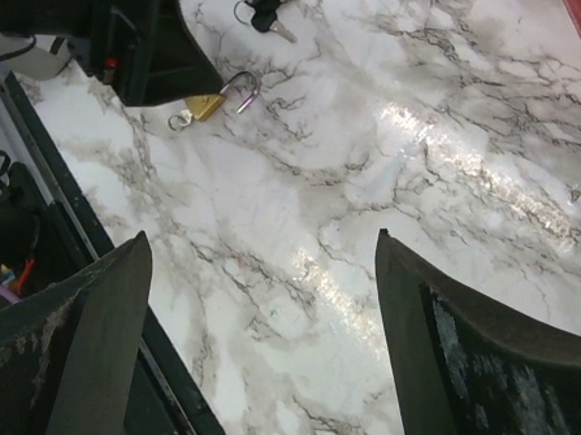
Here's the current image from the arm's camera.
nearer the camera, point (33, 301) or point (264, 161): point (33, 301)
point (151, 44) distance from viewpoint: 0.31 m
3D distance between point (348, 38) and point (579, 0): 0.25 m
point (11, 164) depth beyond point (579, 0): 0.44 m
